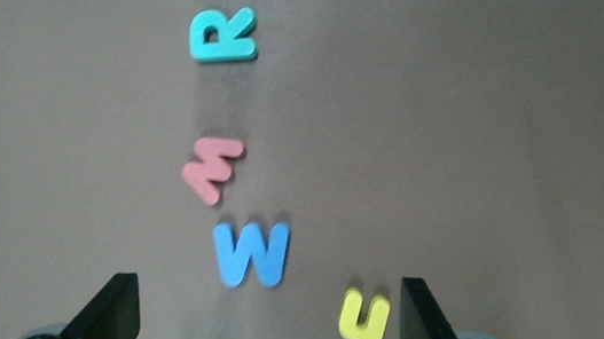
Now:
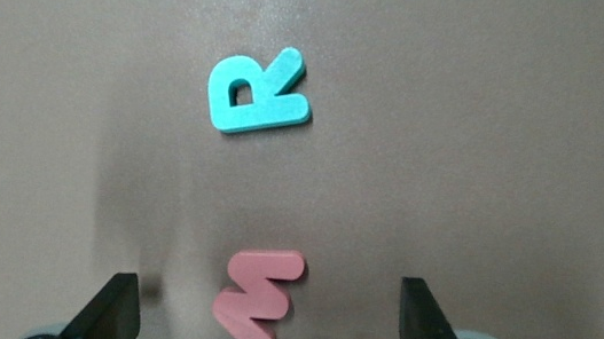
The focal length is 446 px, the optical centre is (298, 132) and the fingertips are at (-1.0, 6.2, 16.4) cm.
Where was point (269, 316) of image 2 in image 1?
[218, 179]
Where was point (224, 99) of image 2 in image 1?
[199, 38]
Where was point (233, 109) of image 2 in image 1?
[205, 45]
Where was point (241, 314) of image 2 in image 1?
[200, 177]
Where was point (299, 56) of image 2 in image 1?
[252, 14]
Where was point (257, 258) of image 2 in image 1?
[213, 142]
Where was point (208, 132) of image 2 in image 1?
[187, 59]
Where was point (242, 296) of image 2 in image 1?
[202, 166]
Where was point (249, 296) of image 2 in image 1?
[206, 166]
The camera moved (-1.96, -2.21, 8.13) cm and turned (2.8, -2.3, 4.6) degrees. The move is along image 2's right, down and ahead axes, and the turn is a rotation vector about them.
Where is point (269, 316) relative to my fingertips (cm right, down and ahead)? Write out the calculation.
Match in image 1: (218, 179)
Lens distortion: small
With the camera's turn undone = (218, 179) rotated by (-2.8, 2.3, -4.6) degrees = (241, 206)
Parallax in y = 206 - 316 = -110 px
Pixels from centre = 206 - 132 = 74 px
Depth = (focal length × move down - pixels from centre × move ahead) / parallax = (446 × (-2.21) - 74 × 8.13) / (-110) = (-985.66 - 601.62) / (-110) = -1587.28 / (-110) = 14.4 cm
Right of the camera = (x - centre x) × depth / focal length = (269 - 298) × 14.4 / 446 = -0.9 cm
Down from the camera = (y - centre y) × depth / focal length = (316 - 132) × 14.4 / 446 = 5.9 cm
From the fingertips = (right, down, depth) - fingertips = (-0.9, 5.9, 14.4) - (-1.0, 6.2, 16.4) = (0.1, -0.3, -2.0) cm
Between the fingers? yes
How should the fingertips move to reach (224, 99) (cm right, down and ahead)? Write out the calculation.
Match in image 1: (199, 38)
Lens distortion: small
With the camera's turn undone = (199, 38) rotated by (-2.8, 2.3, -4.6) degrees = (212, 69)
Parallax in y = 69 - 99 = -30 px
Pixels from centre = 69 - 132 = -63 px
Depth = (focal length × move down - pixels from centre × move ahead) / parallax = (446 × (-2.21) - (-63) × 8.13) / (-30) = (-985.66 - (-512.19)) / (-30) = -473.47 / (-30) = 15.8 cm
Right of the camera = (x - centre x) × depth / focal length = (224 - 298) × 15.8 / 446 = -2.6 cm
Down from the camera = (y - centre y) × depth / focal length = (99 - 132) × 15.8 / 446 = -1.2 cm
From the fingertips = (right, down, depth) - fingertips = (-2.6, -1.2, 15.8) - (-1.0, 6.2, 16.4) = (-1.6, -7.4, -0.6) cm
Between the fingers? no
